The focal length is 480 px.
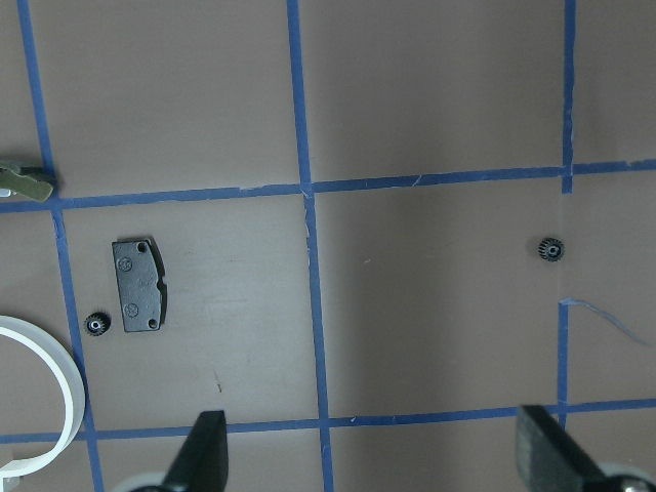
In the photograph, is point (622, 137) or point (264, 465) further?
point (264, 465)

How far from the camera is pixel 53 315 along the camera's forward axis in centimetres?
46.8

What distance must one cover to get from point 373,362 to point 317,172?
19.5cm

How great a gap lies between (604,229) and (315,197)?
27.5cm

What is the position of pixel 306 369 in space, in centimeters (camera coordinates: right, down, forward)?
(-2.4, 12.2, 47.6)

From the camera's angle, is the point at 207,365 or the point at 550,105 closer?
the point at 550,105

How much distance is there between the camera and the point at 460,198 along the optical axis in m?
0.446

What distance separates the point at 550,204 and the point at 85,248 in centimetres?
44.4

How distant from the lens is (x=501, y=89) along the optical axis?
0.429 m

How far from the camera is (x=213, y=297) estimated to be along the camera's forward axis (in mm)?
464

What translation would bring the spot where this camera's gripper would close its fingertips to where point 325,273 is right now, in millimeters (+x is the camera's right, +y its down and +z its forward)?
(-18, -33, 299)

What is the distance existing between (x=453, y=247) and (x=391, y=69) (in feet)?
0.571

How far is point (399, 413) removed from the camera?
483mm

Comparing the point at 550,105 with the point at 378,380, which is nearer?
the point at 550,105

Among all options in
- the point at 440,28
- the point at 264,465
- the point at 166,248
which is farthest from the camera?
the point at 264,465

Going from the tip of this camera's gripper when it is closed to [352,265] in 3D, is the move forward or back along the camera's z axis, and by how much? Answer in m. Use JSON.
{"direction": "forward", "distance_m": 0.297}

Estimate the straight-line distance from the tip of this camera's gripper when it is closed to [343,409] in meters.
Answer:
0.340

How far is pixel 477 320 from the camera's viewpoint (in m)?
0.466

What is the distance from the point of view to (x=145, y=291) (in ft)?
1.489

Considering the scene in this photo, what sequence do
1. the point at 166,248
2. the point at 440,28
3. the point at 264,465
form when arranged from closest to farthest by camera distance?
the point at 440,28 → the point at 166,248 → the point at 264,465

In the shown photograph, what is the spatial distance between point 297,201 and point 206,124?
10.9 cm

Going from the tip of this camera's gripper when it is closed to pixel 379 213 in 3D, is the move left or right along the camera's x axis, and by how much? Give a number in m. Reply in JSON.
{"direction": "right", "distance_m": 0.034}

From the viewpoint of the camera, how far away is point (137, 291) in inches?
17.87

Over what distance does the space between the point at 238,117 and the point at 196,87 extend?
4.6 cm

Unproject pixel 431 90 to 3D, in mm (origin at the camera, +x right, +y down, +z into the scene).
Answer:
(91, -142, 430)

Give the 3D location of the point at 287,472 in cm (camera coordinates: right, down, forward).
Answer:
(-4.5, 23.3, 49.5)

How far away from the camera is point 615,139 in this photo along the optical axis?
0.436 meters
